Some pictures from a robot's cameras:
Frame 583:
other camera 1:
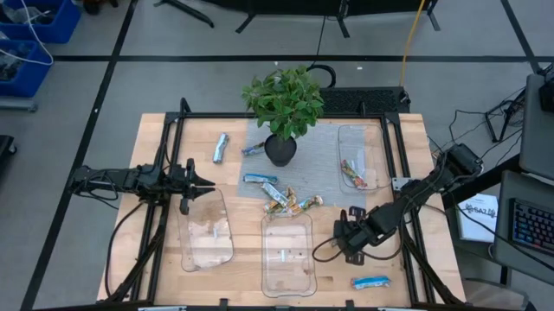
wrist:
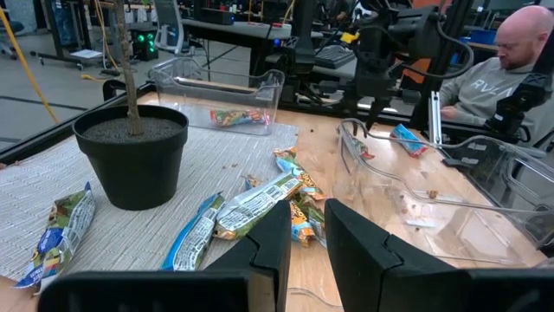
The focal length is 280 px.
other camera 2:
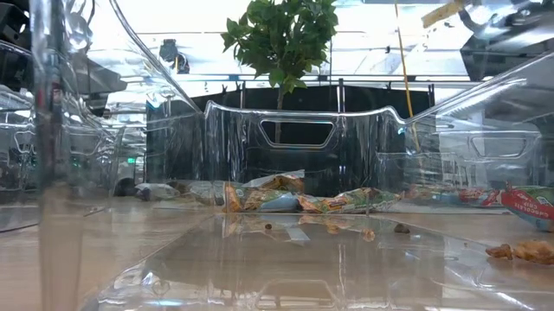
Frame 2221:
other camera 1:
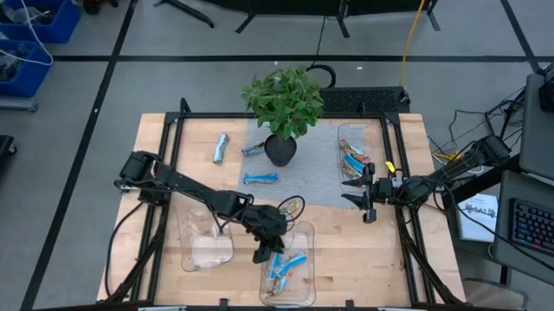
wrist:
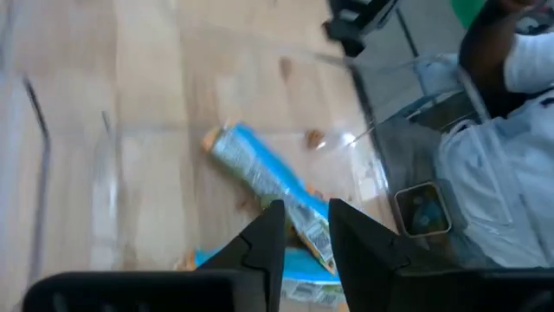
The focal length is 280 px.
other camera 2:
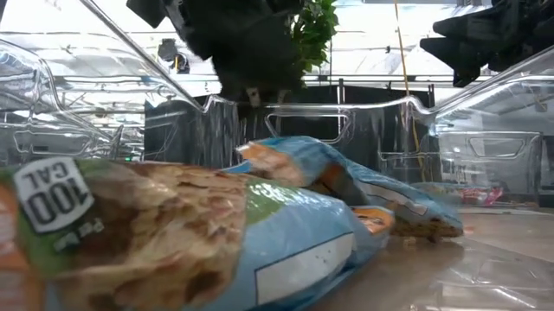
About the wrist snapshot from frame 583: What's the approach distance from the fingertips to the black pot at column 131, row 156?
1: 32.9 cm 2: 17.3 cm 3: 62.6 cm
2

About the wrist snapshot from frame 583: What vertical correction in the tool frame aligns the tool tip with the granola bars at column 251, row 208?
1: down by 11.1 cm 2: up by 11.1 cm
1

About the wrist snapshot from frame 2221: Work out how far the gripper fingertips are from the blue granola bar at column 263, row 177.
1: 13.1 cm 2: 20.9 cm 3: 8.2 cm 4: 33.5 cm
3

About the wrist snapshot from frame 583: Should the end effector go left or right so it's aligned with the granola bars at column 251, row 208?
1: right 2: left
2

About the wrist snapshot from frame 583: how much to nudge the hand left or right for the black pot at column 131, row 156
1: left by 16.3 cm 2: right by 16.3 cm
1

